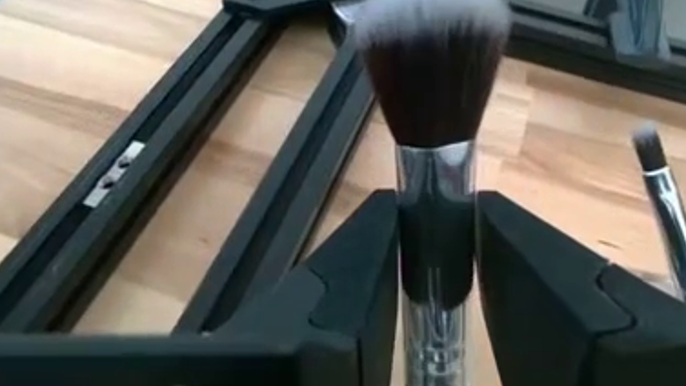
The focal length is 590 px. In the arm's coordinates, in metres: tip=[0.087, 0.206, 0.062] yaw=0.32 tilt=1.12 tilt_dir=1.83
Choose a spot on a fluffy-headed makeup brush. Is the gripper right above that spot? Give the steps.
Fluffy-headed makeup brush: pixel (430, 31)
Spot straight below the gripper: (440, 223)
Gap right in the image ≈ -0.009 m
Gap up in the image ≈ 0.006 m
Image right, in the arm's axes = (cos(yaw), sin(yaw)) = (cos(0.32), sin(0.32)) = (0.949, 0.315)
Image up, in the arm's axes = (-sin(yaw), cos(yaw)) = (-0.315, 0.949)
Move = gap right × image right + gap up × image up = -0.009 × (0.949, 0.315) + 0.006 × (-0.315, 0.949) = (-0.010, 0.003) m
New position = tip + move = (0.087, 0.206) + (-0.010, 0.003) = (0.077, 0.209) m
Length of the move = √((-0.010)² + 0.003²) = 0.010 m
Lined up (within 0.02 m)? 0.010 < 0.02, so yes
